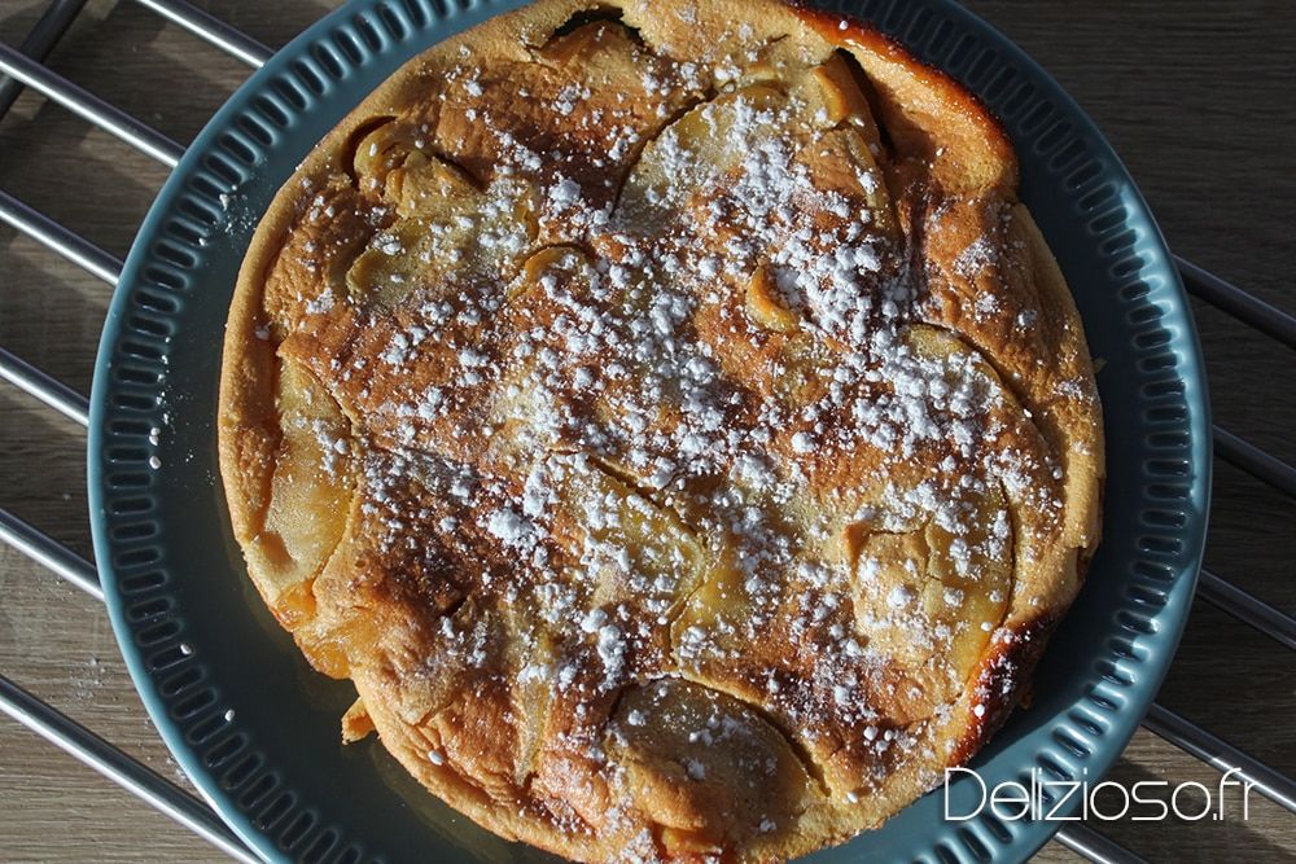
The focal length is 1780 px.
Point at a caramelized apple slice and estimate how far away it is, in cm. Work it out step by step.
Position in the image: (305, 492)
Edges: (292, 627), (312, 376)
Apparent size = √((312 − 292)² + (627 − 376)²) = 252 px
Actual size ≈ 6.0 cm
Distance = focal length × actual size / apparent size = 1780 × 6.0 / 252 = 42.4 cm
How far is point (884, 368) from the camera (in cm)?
43.1
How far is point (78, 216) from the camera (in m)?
0.505
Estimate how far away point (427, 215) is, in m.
0.433
